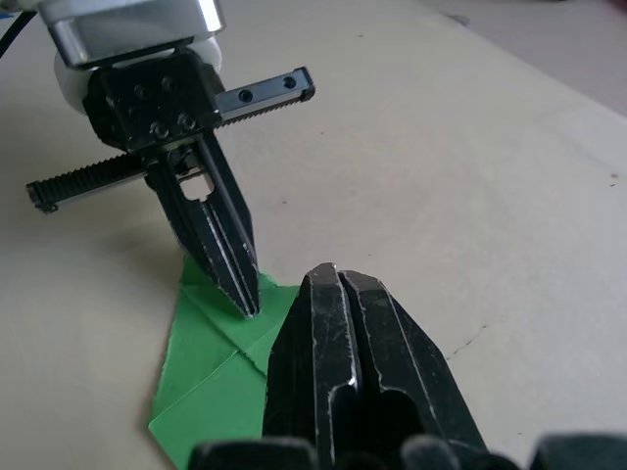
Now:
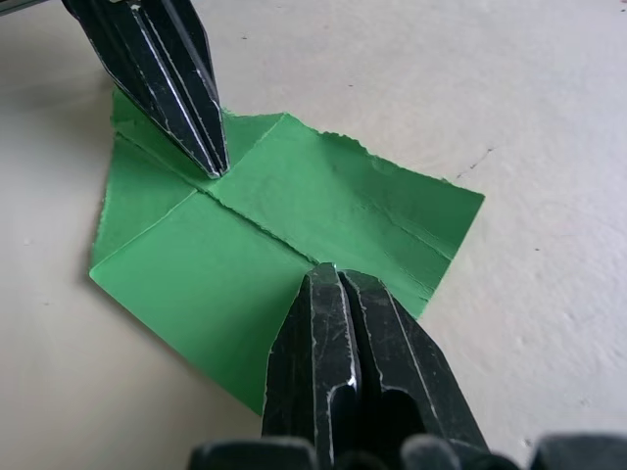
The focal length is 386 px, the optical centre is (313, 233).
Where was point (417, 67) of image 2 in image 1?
[427, 239]
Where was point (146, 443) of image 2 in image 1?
out of view
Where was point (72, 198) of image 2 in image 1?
[141, 349]
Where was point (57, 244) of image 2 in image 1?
[126, 392]
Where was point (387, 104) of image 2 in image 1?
[399, 275]
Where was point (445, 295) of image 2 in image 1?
out of view
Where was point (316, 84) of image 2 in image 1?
[342, 253]
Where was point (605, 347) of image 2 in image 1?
out of view
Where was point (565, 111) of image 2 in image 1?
[554, 289]
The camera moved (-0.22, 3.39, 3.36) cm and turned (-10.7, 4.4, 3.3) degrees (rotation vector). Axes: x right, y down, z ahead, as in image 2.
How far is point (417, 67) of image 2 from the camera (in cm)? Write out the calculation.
Match in image 1: (427, 239)
Lens distortion: small
Without the rotation = (427, 239) rotated by (10.7, -4.4, -3.3) degrees = (395, 161)
Parallax in y = 161 − 67 = 94 px
Pixels from centre = 161 − 233 = -72 px
Depth = (focal length × move down − pixels from centre × move ahead) ÷ parallax = (386 × 3.39 − (-72) × 3.36) ÷ 94 = (1308.54 − (-241.92)) ÷ 94 = 1550.46 ÷ 94 = 16.5 cm
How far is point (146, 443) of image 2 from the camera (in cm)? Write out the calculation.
Match in image 1: out of view, so can't triangulate
Depth ≈ 8.5 cm
